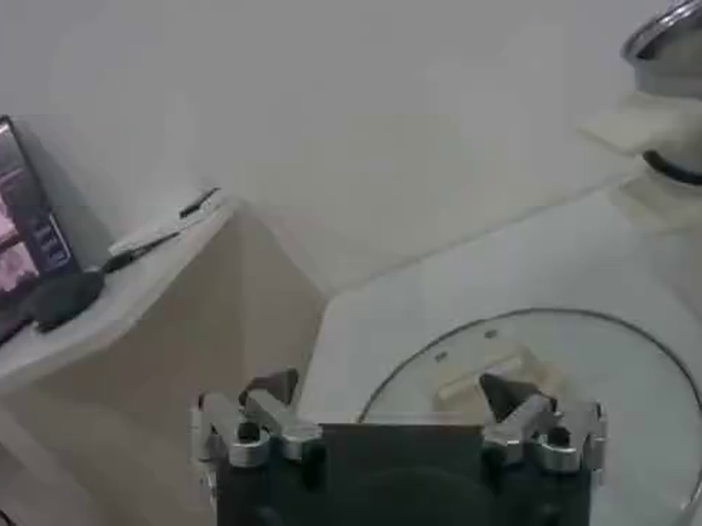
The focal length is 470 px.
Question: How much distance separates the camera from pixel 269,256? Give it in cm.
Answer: 74.5

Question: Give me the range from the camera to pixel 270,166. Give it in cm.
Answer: 68.3

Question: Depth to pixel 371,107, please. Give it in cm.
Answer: 63.3

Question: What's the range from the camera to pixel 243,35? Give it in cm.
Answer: 61.2

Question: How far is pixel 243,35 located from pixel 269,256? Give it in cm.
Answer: 31.4

